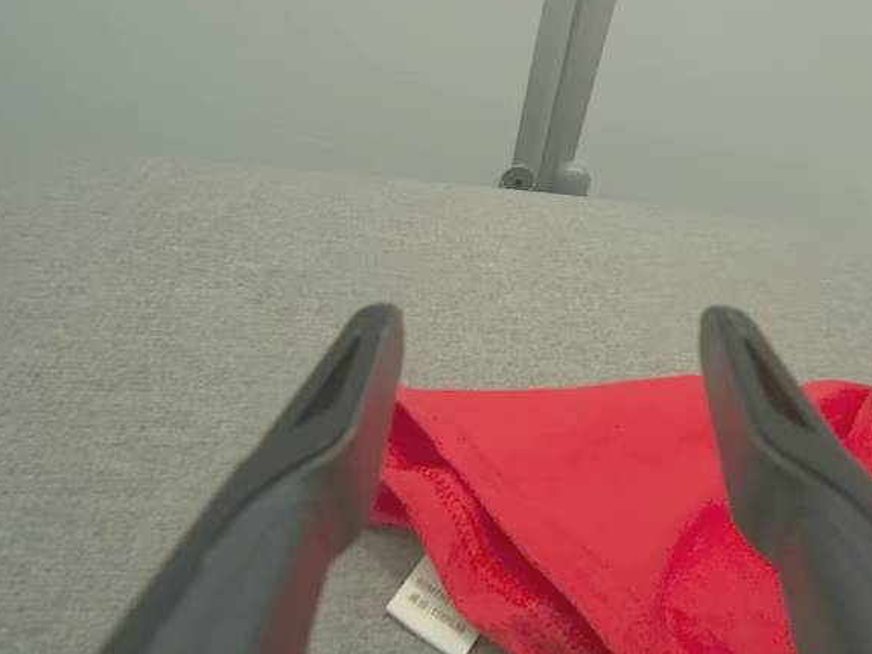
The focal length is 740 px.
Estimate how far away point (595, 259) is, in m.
0.367
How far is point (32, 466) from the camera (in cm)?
21.0
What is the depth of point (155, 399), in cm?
23.9
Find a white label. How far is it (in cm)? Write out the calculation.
Position in the image: (432, 607)
Edges: (404, 583), (476, 636)
Size in pixels = sqrt((476 - 404)^2 + (636 - 583)^2) = 89 px
Real size ≈ 2.5 cm
Depth = focal length * real size / size in pixels = 740 * 2.5 / 89 = 20.8 cm
